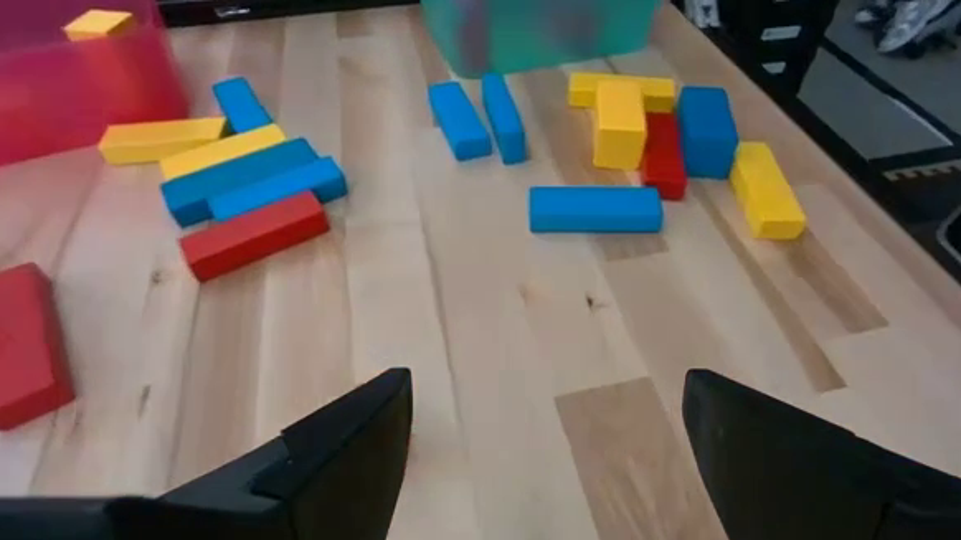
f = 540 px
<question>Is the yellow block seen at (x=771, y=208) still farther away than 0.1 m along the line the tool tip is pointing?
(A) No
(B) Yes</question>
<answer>B</answer>
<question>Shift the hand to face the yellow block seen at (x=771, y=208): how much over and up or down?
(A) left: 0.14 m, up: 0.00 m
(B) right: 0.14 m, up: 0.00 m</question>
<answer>B</answer>
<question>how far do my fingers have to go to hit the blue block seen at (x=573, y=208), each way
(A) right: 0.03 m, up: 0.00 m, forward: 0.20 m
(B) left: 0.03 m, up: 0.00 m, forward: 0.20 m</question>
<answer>A</answer>
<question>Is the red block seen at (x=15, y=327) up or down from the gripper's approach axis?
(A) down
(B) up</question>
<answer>A</answer>
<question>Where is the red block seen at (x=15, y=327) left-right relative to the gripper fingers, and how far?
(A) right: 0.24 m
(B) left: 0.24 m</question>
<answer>B</answer>
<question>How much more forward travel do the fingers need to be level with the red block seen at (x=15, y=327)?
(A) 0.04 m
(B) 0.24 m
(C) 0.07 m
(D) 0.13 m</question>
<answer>D</answer>
